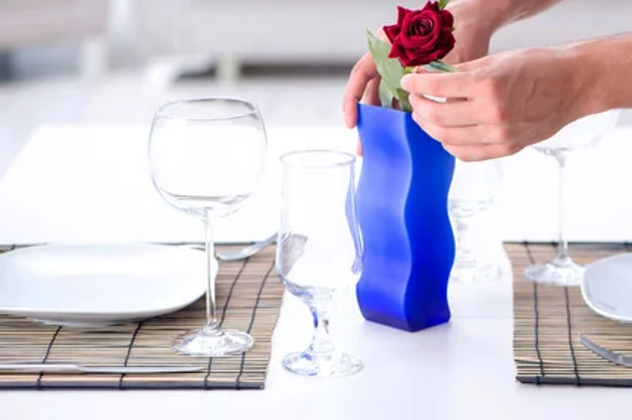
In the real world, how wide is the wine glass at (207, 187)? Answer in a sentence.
To grasp the wine glass at (207, 187), the gripper must open about 0.08 meters.

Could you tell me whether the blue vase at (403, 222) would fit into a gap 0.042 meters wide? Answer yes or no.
no

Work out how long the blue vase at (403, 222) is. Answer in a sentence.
Based on the photo, the length of the blue vase at (403, 222) is estimated at 0.19 meters.

